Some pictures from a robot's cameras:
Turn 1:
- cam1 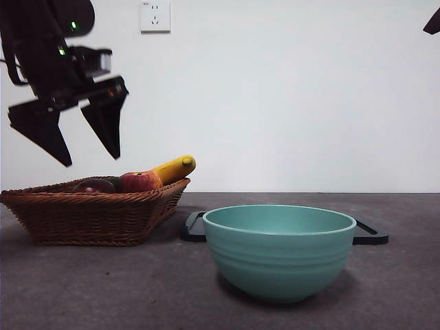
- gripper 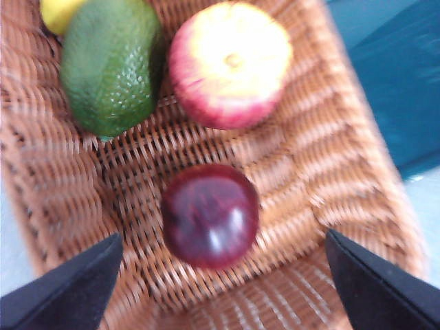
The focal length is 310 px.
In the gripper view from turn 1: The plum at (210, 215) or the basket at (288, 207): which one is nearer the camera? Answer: The plum.
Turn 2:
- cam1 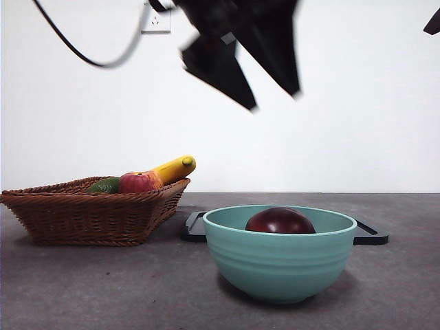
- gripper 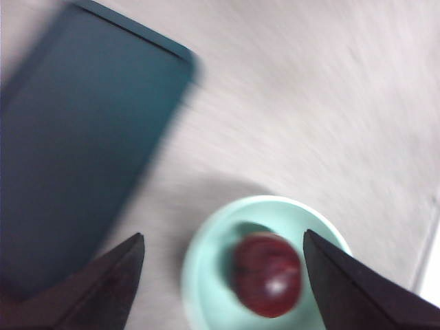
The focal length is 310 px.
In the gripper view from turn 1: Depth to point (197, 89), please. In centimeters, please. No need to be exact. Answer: 16 centimetres.
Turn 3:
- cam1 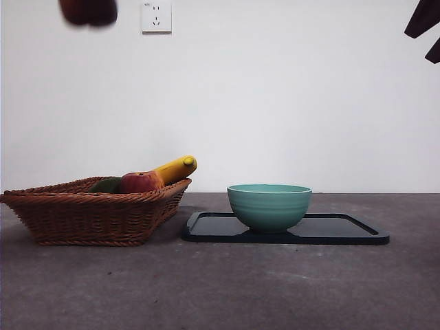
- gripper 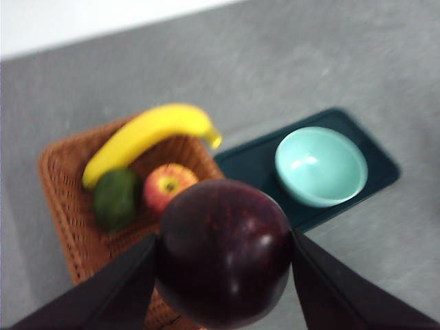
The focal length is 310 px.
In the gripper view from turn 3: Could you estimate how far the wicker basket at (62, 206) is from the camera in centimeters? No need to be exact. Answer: 37 centimetres.
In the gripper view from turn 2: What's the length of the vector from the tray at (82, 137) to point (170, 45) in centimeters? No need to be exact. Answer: 12 centimetres.
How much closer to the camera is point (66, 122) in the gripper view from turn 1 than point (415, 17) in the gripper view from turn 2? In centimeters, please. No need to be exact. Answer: 15 centimetres.
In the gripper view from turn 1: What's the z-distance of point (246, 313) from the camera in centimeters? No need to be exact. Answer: 19 centimetres.
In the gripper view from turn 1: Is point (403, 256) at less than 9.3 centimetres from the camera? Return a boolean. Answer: False
